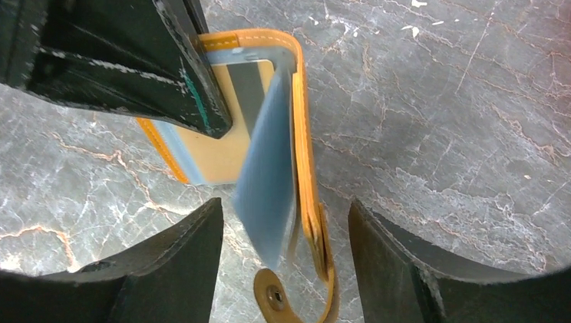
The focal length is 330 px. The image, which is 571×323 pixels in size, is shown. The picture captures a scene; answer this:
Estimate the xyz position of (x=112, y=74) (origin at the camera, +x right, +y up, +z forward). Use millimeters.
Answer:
(-66, 33, 128)

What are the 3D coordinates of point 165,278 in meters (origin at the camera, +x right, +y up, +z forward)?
(-0.029, -0.028, 0.079)

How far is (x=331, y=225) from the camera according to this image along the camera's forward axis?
205 millimetres

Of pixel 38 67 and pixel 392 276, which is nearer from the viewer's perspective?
pixel 392 276

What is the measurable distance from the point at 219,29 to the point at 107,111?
0.155 meters

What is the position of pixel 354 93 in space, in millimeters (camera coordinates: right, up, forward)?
(48, 47, 229)

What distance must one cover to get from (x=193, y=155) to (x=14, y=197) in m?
0.160

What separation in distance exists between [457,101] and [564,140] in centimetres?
6.6

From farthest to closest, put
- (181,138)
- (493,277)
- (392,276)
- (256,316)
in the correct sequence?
(256,316) → (181,138) → (392,276) → (493,277)

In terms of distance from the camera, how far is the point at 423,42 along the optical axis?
234 millimetres

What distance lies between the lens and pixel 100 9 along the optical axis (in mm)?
108

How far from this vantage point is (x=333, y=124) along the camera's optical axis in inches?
8.83

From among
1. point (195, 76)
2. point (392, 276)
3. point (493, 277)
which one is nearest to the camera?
point (493, 277)

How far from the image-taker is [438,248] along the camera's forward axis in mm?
89

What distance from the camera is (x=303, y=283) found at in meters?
0.197

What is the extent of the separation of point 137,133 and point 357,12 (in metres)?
0.186

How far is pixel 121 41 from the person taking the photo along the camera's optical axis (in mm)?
118

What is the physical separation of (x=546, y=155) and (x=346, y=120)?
123 millimetres

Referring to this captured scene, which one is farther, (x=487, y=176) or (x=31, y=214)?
(x=31, y=214)

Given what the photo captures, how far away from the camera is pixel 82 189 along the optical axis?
0.775 ft

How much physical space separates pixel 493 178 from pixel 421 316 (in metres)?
0.167

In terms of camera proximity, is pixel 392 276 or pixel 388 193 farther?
pixel 388 193

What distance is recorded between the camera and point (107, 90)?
0.133 m
